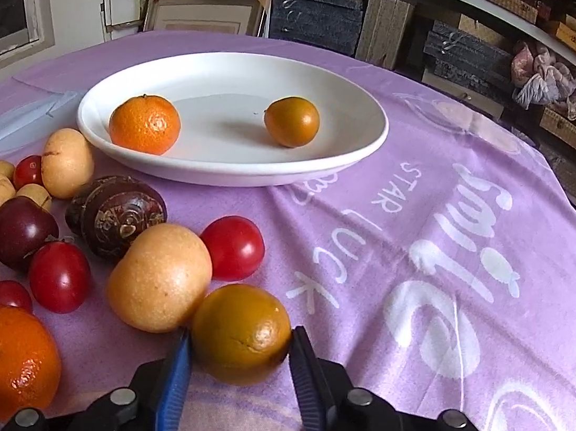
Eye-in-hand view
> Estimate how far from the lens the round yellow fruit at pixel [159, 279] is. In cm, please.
11.3 cm.
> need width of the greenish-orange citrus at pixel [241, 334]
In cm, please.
3.6 cm.
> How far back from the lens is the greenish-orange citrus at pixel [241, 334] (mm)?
106 mm.
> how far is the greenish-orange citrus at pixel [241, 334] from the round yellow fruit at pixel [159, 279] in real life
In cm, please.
3.5 cm.
